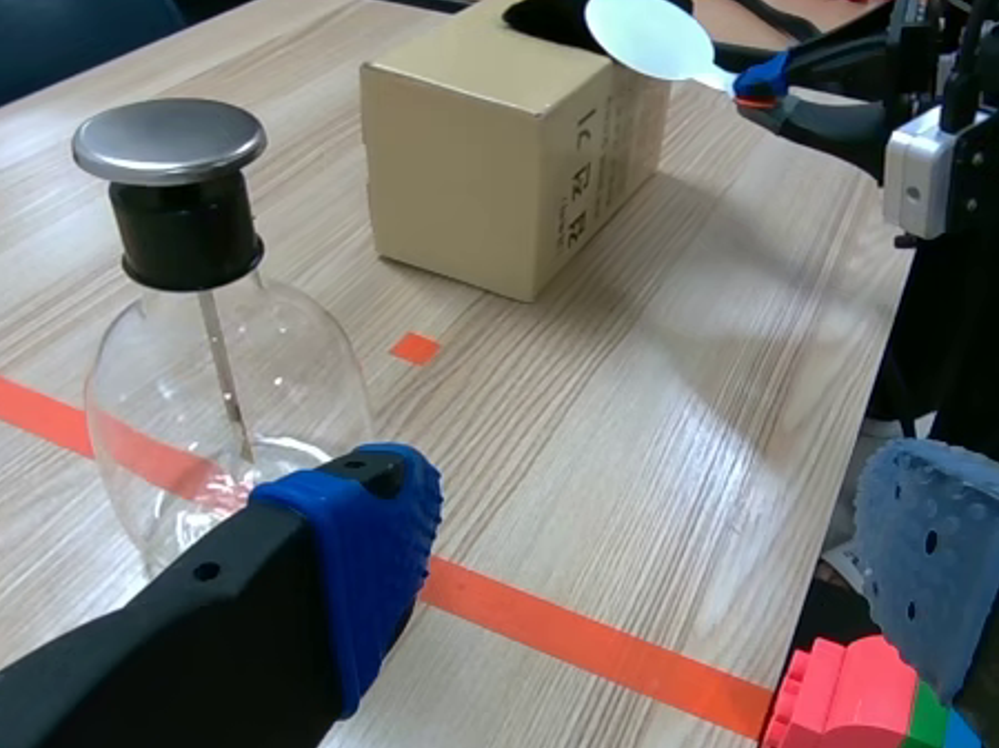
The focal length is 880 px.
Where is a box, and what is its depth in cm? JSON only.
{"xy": [511, 140], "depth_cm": 39.7}
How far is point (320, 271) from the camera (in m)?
0.462
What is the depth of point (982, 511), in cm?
10.1
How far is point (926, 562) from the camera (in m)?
0.112
